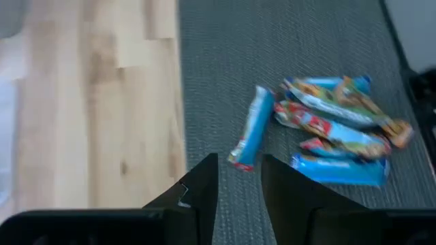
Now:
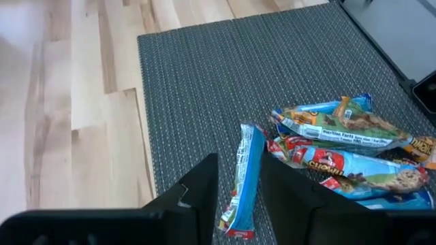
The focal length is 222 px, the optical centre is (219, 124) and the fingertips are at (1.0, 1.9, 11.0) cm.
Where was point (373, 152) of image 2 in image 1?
[355, 125]
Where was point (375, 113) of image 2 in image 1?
[370, 94]
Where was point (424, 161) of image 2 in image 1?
[394, 139]
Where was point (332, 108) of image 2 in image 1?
[334, 85]
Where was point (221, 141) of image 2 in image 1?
[237, 96]
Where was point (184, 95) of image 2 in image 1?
[212, 52]
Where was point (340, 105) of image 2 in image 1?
[341, 84]
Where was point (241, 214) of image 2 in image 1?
[247, 152]
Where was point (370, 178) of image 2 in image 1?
[346, 144]
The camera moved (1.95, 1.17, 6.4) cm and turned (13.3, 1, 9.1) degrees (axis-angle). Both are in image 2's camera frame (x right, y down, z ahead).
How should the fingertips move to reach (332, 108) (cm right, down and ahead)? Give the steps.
Same point in image 1: (334, 85)
Lens distortion: small, but there's too little parallax to triangulate reliably
Estimated depth: about 26.3 cm
Right of the camera = (x - centre x) * depth / focal length = (332 - 219) * 26.3 / 222 = 13.4 cm
Down from the camera = (y - centre y) * depth / focal length = (108 - 124) * 26.3 / 222 = -1.9 cm
From the fingertips = (right, down, depth) - fingertips = (13.4, -1.9, 26.3) - (1.0, 1.9, 11.0) = (12.4, -3.8, 15.3) cm
If I closed now, would that point be between the fingertips? no
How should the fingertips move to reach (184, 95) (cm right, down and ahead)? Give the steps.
Same point in image 1: (212, 52)
Lens distortion: small
With the camera's turn undone = (212, 52) rotated by (-13.3, -1, -9.1) degrees = (202, 108)
Shift in x = 202 - 184 = 18 px
Pixels from centre = 202 - 219 = -17 px
Depth = (focal length * move right - pixels from centre * move ahead) / shift = (222 * 1.95 - (-17) * 6.4) / 18 = (432.9 - (-108.8)) / 18 = 541.7 / 18 = 30.1 cm
Right of the camera = (x - centre x) * depth / focal length = (184 - 219) * 30.1 / 222 = -4.7 cm
Down from the camera = (y - centre y) * depth / focal length = (95 - 124) * 30.1 / 222 = -3.9 cm
From the fingertips = (right, down, depth) - fingertips = (-4.7, -3.9, 30.1) - (1.0, 1.9, 11.0) = (-5.7, -5.8, 19.1) cm
If I closed now, would that point be between the fingertips? no
